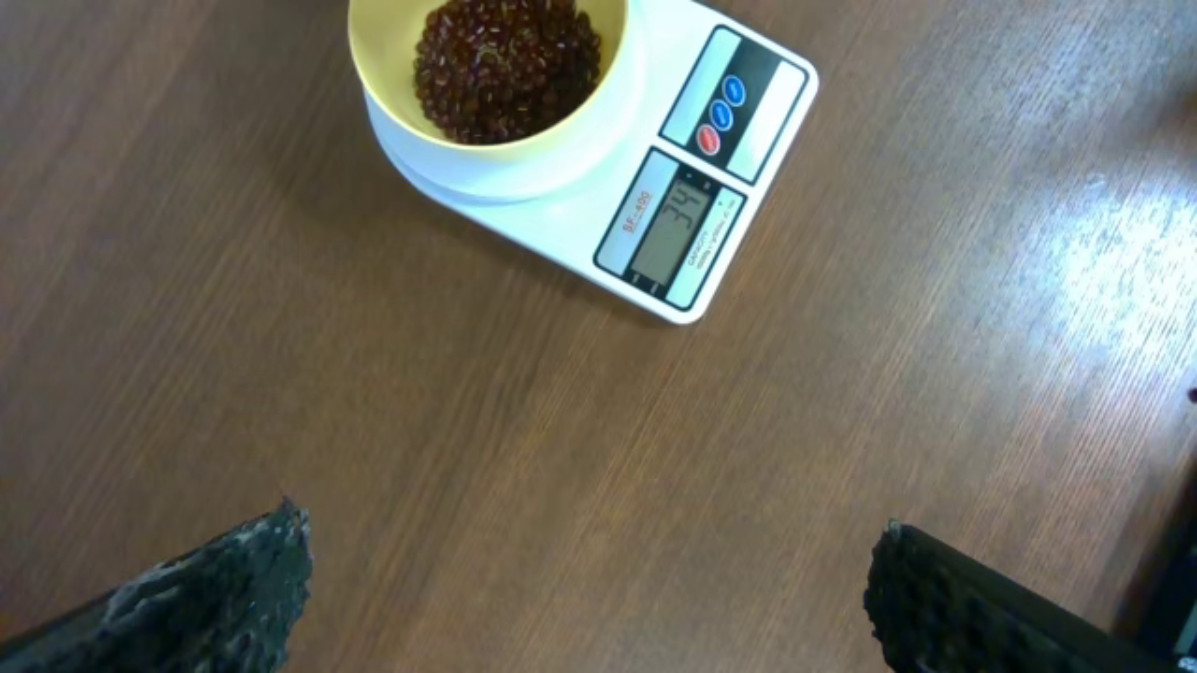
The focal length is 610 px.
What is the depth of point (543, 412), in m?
0.32
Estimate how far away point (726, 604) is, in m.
0.31
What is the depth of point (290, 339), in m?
0.34
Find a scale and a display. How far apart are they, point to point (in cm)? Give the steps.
Scale: pixel (633, 204), depth ≈ 30.6 cm
Display: pixel (679, 215), depth ≈ 30.7 cm
Gap across the image ≈ 2.4 cm
Depth gap = 30.7 - 30.6 = 0.1 cm
Total distance = √(gap across the image² + depth gap²) = √(2.4² + 0.1²) = 2.4 cm
